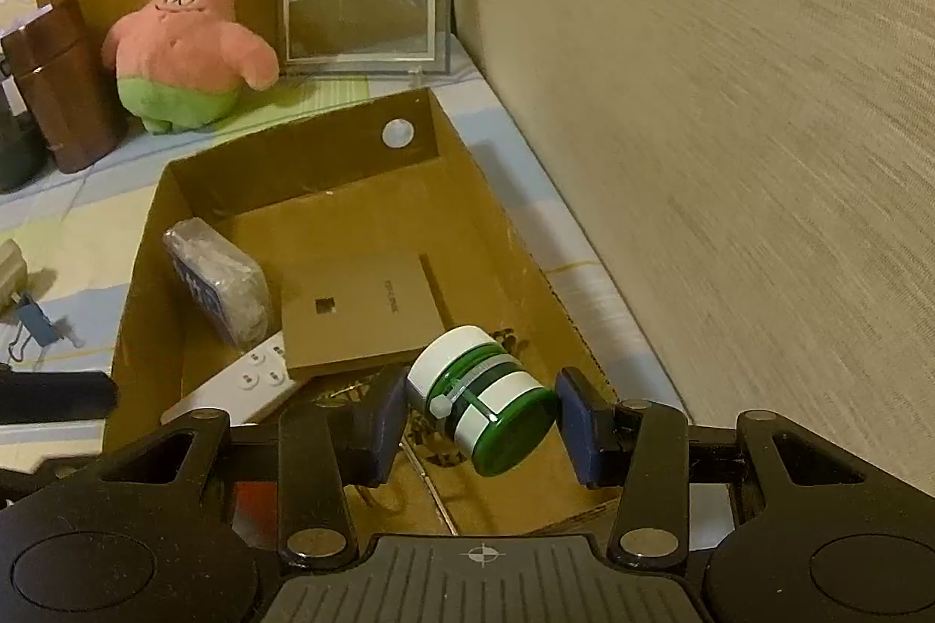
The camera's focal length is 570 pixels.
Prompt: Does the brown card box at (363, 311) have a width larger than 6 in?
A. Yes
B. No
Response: B

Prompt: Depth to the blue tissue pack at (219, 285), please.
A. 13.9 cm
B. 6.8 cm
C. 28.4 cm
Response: C

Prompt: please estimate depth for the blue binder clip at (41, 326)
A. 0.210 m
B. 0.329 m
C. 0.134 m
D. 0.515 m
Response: B

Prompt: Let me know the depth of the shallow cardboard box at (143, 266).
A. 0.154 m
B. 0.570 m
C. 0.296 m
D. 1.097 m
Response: C

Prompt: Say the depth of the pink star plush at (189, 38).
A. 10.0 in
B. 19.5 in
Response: B

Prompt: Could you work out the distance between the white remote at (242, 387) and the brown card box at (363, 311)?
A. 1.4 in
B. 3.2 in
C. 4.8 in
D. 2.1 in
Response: B

